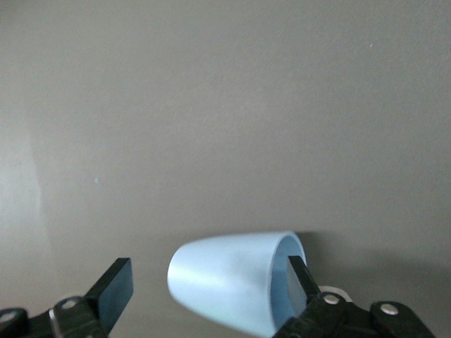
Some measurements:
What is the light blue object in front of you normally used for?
It is a cup, normally used for drinking from.
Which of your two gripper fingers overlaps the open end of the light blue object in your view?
The right finger
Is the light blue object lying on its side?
Yes, it is lying on its side.
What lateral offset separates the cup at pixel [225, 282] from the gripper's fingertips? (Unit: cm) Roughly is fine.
Right by 1 cm.
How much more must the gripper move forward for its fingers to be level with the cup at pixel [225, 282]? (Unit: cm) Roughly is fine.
3 cm.
